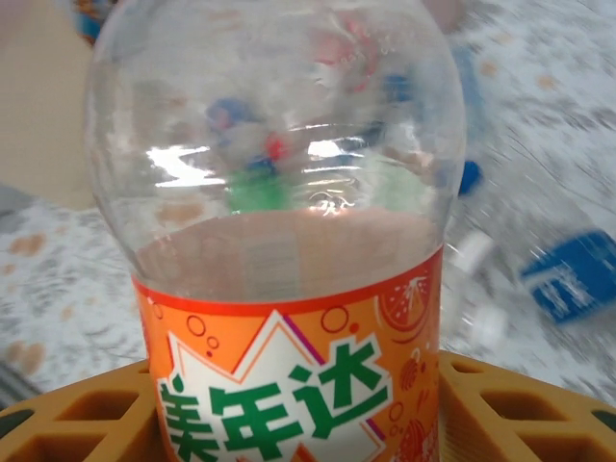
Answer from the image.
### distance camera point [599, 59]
Depth: 14.2 inches.

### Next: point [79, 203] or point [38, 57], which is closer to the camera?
Point [38, 57] is the nearer one.

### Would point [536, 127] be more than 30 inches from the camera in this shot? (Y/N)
N

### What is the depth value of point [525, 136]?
It's about 14.0 inches away.

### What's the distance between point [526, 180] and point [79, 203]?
That's roughly 21.2 inches.

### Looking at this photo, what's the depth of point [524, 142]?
13.9 inches or so.

